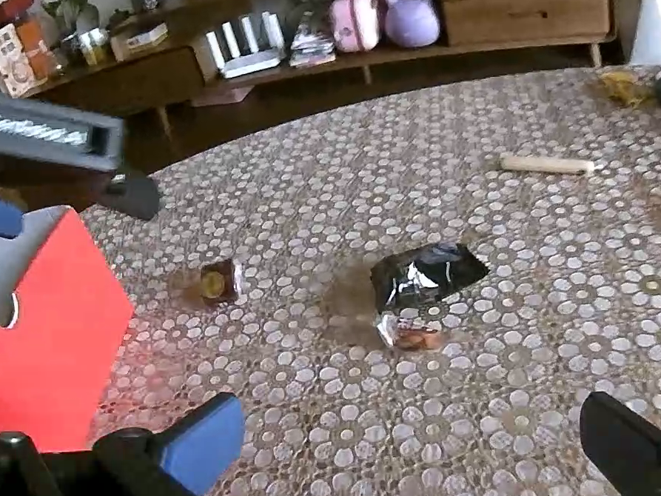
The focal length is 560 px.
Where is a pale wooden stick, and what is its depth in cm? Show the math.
Pixel: (545, 165)
Edges: (498, 161), (595, 169)
Size in the image = sqrt((595 - 498)^2 + (169 - 161)^2) = 97 px
Physical size: about 8.4 cm
Distance = focal length * physical size / size in the image = 560 * 8.4 / 97 = 48.5 cm
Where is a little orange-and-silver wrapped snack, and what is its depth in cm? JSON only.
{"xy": [412, 332], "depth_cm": 33.8}
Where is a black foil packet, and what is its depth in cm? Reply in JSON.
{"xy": [425, 272], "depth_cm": 35.5}
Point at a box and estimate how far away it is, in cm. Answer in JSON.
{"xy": [43, 335], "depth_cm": 30.6}
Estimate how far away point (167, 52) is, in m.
1.702
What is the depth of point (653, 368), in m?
0.300
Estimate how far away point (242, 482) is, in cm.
29.0
